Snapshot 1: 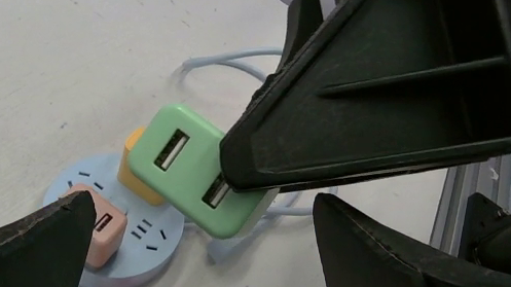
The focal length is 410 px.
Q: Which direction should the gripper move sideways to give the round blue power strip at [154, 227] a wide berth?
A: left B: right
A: B
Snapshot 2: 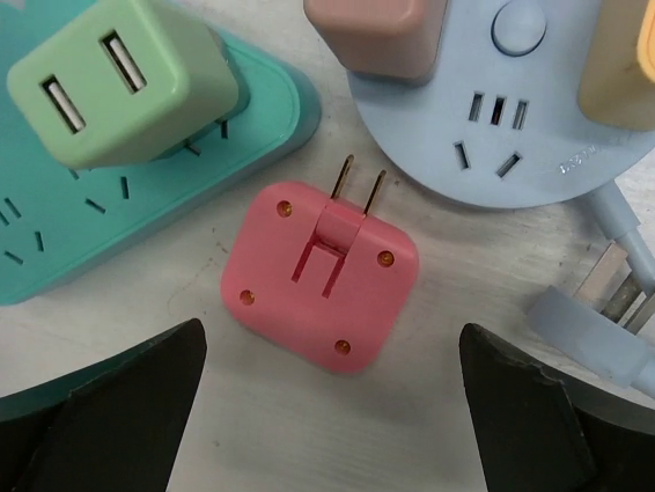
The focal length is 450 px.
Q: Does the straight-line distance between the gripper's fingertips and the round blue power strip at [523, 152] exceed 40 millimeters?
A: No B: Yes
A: B
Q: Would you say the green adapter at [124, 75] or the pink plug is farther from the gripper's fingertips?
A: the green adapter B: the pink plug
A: A
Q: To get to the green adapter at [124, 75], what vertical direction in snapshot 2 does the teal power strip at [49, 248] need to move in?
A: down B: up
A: B
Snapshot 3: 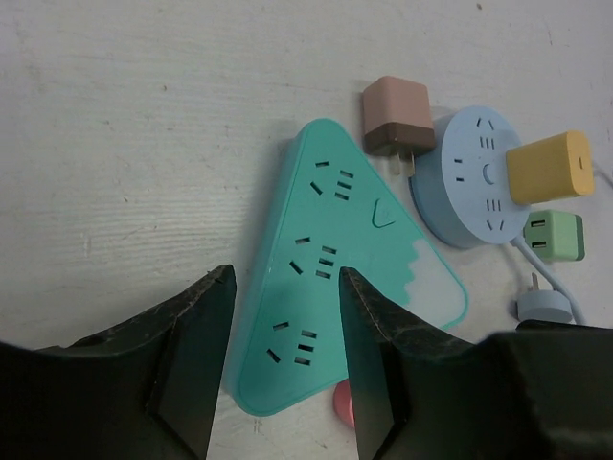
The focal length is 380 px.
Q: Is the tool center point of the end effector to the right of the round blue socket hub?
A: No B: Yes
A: A
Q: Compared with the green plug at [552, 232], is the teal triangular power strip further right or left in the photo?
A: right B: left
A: B
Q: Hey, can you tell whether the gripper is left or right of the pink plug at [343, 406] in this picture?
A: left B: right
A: A
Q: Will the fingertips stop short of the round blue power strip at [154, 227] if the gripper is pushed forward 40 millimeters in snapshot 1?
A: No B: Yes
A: B
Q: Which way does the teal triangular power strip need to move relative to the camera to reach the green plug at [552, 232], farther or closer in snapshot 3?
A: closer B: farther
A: B
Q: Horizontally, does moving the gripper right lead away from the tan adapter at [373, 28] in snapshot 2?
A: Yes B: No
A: B
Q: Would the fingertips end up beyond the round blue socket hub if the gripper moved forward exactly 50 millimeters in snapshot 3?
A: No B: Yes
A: A
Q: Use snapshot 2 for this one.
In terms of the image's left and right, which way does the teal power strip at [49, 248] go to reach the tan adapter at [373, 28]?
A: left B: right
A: B
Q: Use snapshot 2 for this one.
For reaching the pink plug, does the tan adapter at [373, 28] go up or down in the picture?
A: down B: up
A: A
